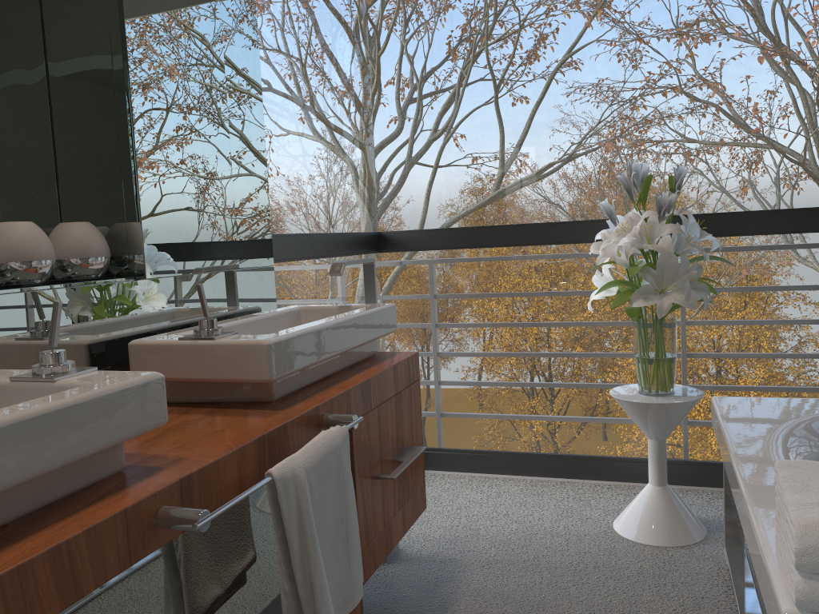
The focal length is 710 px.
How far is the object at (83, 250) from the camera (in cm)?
159.9
